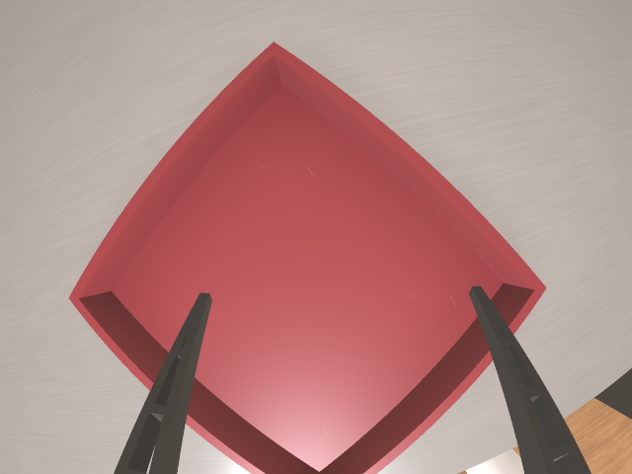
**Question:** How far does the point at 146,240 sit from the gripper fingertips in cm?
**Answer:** 11.1 centimeters.

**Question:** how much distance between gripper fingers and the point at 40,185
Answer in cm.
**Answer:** 21.5 centimeters.

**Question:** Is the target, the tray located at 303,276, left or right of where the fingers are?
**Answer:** Left.

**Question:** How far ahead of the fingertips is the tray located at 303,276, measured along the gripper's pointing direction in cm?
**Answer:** 2.8 centimeters.

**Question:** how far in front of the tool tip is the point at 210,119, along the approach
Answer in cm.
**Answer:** 5.1 centimeters.

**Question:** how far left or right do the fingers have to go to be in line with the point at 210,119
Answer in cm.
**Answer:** Left 5.7 centimeters.

